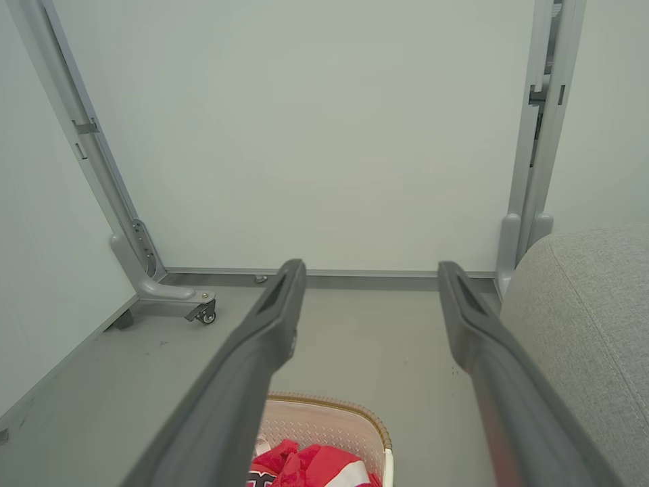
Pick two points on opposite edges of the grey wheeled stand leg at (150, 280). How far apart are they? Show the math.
True size ≈ 26.2 cm
Opposite edges: (117, 259), (213, 320)
Size in pixels = √((213 - 117)² + (320 - 259)²) = 114 px
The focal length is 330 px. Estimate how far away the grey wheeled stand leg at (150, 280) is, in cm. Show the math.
Depth = focal length × true size / size in pixels = 330 × 26.2 / 114 = 75.8 cm
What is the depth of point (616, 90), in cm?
56.8
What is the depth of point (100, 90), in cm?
69.6
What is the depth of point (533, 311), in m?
0.394
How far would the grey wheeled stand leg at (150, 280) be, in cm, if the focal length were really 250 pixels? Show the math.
Depth = focal length × true size / size in pixels = 250 × 26.2 / 114 = 57.5 cm
